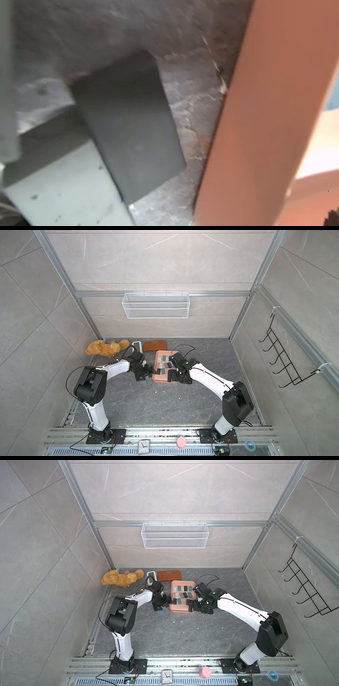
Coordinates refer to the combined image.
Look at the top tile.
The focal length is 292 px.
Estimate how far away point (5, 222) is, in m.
0.09
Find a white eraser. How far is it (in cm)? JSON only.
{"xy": [79, 208], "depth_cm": 8.6}
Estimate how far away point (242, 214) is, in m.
0.10
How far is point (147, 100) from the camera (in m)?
0.09
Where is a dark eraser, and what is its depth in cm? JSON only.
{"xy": [130, 122], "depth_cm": 8.6}
